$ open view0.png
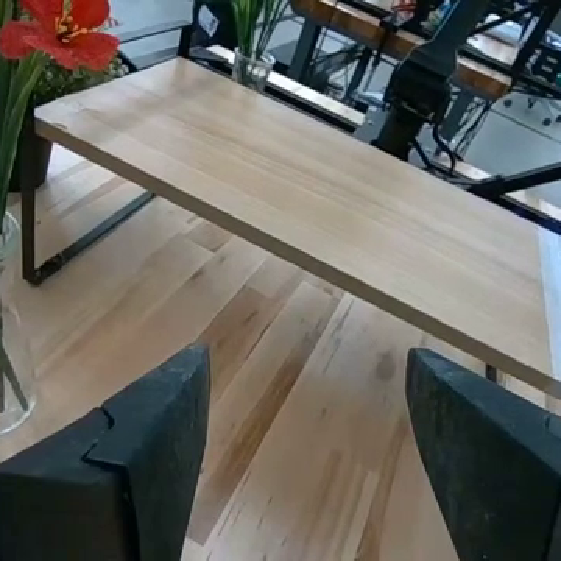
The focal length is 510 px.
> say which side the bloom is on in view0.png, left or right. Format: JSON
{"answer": "left"}
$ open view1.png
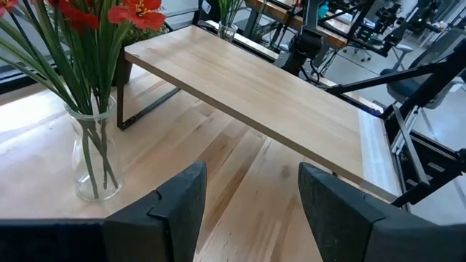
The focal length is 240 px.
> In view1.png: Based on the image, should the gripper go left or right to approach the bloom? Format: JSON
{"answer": "left"}
